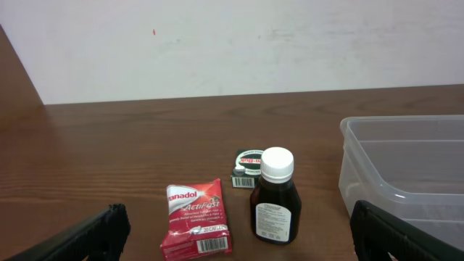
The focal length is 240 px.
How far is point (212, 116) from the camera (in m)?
0.529
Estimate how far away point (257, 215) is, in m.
0.244
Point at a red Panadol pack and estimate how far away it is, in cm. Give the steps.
Position in the image: (197, 238)
Edge pixels: (169, 223), (226, 216)
Span in pixels = sqrt((226 - 169)^2 + (223 - 216)^2) = 57 px
Actual span ≈ 6.0 cm
Distance = focal length * actual span / span in pixels = 240 * 6.0 / 57 = 25.3 cm
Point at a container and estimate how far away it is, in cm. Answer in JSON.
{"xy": [402, 173], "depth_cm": 32.3}
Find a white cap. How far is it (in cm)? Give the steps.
Position in the image: (276, 156)
Edge pixels: (276, 147), (276, 183)
Span in pixels = 183 - 147 = 36 px
Actual span ≈ 3.3 cm
Distance = focal length * actual span / span in pixels = 240 * 3.3 / 36 = 22.0 cm
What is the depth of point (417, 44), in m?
0.543
